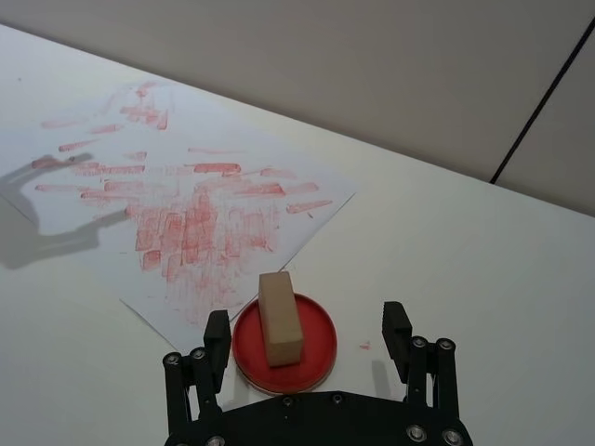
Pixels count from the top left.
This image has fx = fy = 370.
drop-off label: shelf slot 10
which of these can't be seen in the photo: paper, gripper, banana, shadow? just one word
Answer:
banana
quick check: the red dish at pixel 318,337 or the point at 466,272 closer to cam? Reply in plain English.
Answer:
It's the red dish at pixel 318,337.
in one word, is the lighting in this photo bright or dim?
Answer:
dim
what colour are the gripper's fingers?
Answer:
they're black
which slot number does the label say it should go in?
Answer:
it should go in slot 10.
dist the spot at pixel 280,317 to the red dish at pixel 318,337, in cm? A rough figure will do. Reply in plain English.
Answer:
Best guess: 4cm.
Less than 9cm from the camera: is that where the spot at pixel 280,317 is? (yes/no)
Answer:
no
